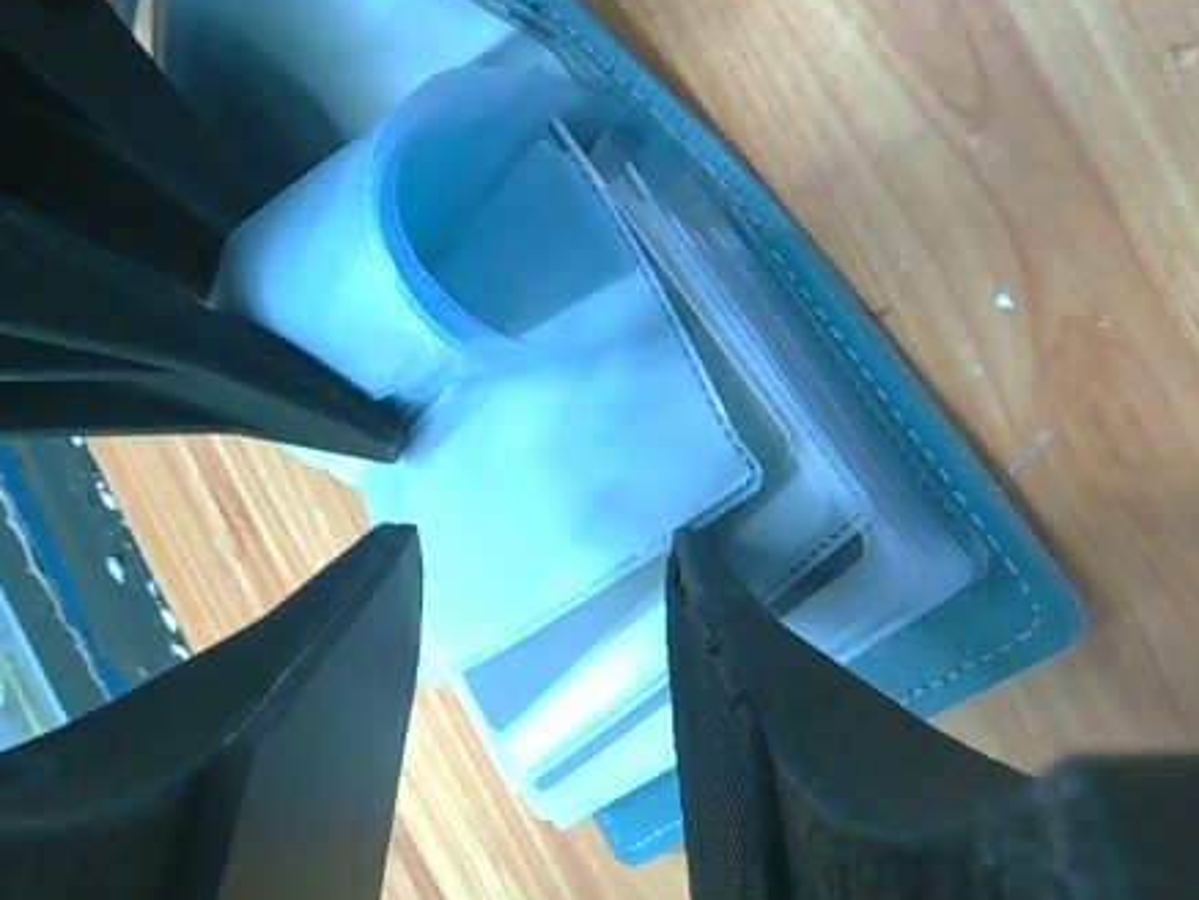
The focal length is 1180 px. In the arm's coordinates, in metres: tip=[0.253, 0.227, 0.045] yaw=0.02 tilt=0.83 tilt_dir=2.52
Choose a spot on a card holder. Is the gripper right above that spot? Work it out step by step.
Card holder: pixel (637, 294)
Going straight down, the gripper lands at: (601, 514)
Offset right in the image ≈ 0.001 m
Offset up in the image ≈ 0.029 m
Image right, in the arm's axes = (cos(yaw), sin(yaw)) = (cos(0.02), sin(0.02)) = (1.000, 0.020)
Image up, in the arm's axes = (-sin(yaw), cos(yaw)) = (-0.020, 1.000)
Move = offset right × image right + offset up × image up = 0.001 × (1.000, 0.020) + 0.029 × (-0.020, 1.000) = (0.000, 0.029) m
Target = tip + move = (0.253, 0.227) + (0.000, 0.029) = (0.253, 0.256) m
Length of the move = √(0.000² + 0.029²) = 0.029 m
Lined up (within 0.02 m)? 0.029 ≥ 0.02, so no
